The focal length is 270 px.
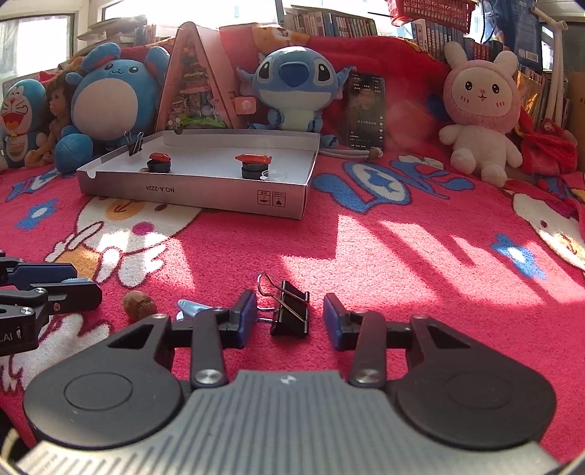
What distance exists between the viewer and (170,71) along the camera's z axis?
39.7 cm

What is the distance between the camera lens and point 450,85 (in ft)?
1.31

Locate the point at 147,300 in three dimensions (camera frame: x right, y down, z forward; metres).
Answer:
(-0.088, 0.042, 0.149)

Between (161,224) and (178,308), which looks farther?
(161,224)

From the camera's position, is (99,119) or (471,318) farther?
(99,119)

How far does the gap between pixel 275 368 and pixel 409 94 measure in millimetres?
547

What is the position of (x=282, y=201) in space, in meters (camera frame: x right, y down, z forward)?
(-0.007, -0.028, 0.247)

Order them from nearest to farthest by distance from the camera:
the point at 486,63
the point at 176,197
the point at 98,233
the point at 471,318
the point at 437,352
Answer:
the point at 437,352 < the point at 471,318 < the point at 98,233 < the point at 176,197 < the point at 486,63

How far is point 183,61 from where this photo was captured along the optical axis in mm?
396

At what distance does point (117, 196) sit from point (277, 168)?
21.4cm

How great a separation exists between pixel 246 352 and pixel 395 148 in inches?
19.02

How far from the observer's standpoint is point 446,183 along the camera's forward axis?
1.170 ft

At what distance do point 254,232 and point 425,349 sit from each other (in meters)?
0.19

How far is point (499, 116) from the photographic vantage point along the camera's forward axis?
35.0 cm

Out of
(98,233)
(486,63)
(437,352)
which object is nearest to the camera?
(437,352)

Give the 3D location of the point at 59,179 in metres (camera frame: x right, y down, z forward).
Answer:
(-0.394, -0.092, 0.338)

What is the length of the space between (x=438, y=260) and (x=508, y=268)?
0.08 m

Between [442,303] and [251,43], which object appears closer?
[442,303]

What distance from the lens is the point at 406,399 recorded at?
0.05 m

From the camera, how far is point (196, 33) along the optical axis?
1.159 feet

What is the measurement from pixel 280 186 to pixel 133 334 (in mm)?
188

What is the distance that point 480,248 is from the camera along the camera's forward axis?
223 mm

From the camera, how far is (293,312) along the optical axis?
151mm
